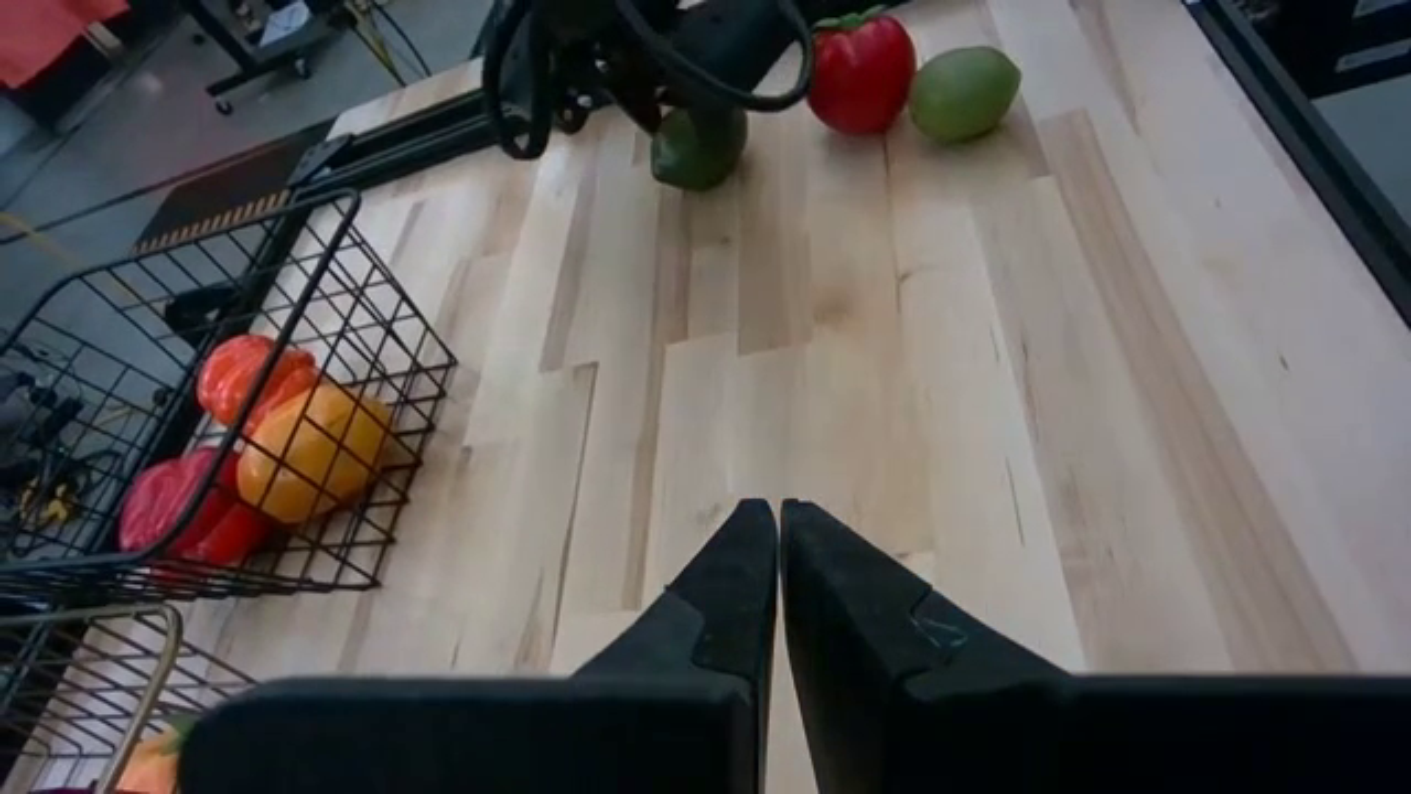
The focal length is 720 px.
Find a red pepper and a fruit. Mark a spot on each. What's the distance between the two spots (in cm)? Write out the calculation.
Red pepper: at (865, 54), depth ≈ 40.9 cm
Fruit: at (966, 78), depth ≈ 38.7 cm
Gap across the image ≈ 5.6 cm
Depth gap = 40.9 − 38.7 = 2.2 cm
Total distance = √(gap across the image² + depth gap²) = √(5.6² + 2.2²) = 6.0 cm
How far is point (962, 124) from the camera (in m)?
0.398
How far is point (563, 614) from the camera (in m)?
0.338
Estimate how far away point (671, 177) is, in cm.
46.3
